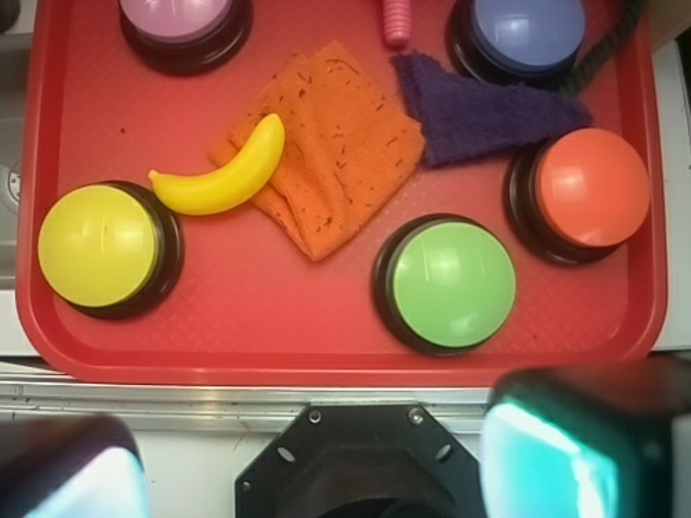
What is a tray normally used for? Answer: A tray is normally used for holding and carrying things.
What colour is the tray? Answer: The tray is red.
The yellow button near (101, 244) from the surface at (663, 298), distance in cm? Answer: 33.9 cm
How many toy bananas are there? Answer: There is one toy banana.
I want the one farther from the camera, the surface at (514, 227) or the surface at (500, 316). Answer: The surface at (514, 227)
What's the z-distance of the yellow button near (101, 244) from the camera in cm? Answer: 23.9 cm
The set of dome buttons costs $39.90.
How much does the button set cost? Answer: It costs $39.90.
